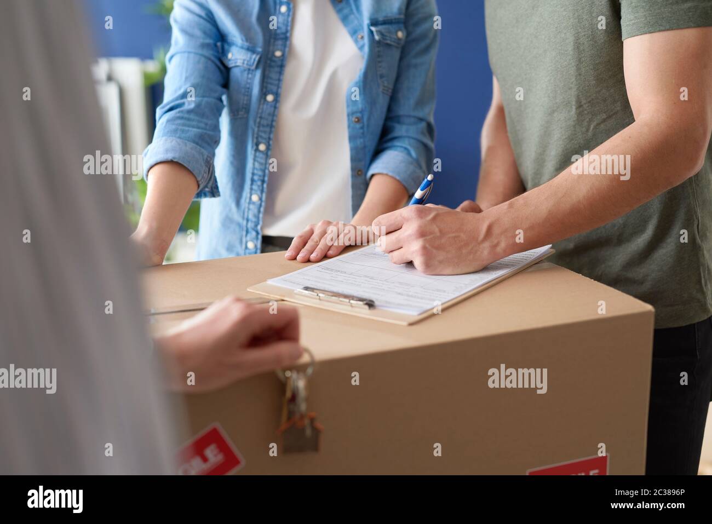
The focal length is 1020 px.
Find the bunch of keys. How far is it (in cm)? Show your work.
Location: (298, 413)
Endpoints: (299, 451), (305, 348)
Size in pixels = sqrt((305 - 299)^2 + (451 - 348)^2) = 103 px
True size: about 9.0 cm
Depth = focal length * true size / size in pixels = 1020 * 9.0 / 103 = 89.1 cm
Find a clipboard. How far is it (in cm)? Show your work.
Location: (365, 301)
Endpoints: (247, 289), (552, 253)
Size in pixels = sqrt((552 - 247)^2 + (289 - 253)^2) = 307 px
True size: about 31.4 cm
Depth = focal length * true size / size in pixels = 1020 * 31.4 / 307 = 104.3 cm
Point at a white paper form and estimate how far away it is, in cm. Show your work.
Location: (397, 280)
Endpoints: (269, 282), (549, 248)
Size in pixels = sqrt((549 - 269)^2 + (282 - 248)^2) = 282 px
True size: about 31.1 cm
Depth = focal length * true size / size in pixels = 1020 * 31.1 / 282 = 112.5 cm
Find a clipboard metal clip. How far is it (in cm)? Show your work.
Location: (336, 298)
Endpoints: (294, 289), (375, 305)
Size in pixels = sqrt((375 - 294)^2 + (305 - 289)^2) = 83 px
True size: about 8.5 cm
Depth = focal length * true size / size in pixels = 1020 * 8.5 / 83 = 104.5 cm
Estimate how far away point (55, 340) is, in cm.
66.5
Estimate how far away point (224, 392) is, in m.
0.88
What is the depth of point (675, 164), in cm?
115.1
